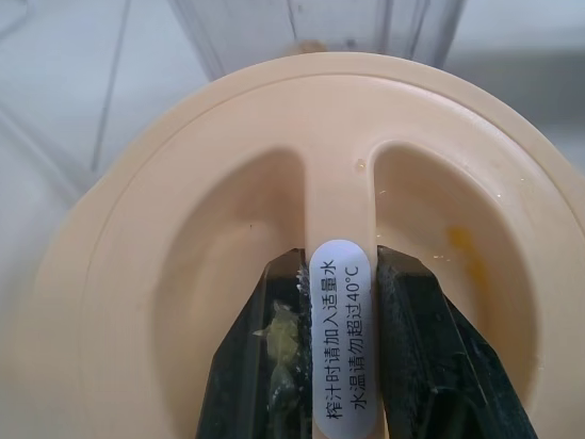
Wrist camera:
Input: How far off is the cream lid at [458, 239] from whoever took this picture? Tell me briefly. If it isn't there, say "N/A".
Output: 10.8 centimetres, roughly.
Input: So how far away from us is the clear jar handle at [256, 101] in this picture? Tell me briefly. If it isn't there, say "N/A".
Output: N/A
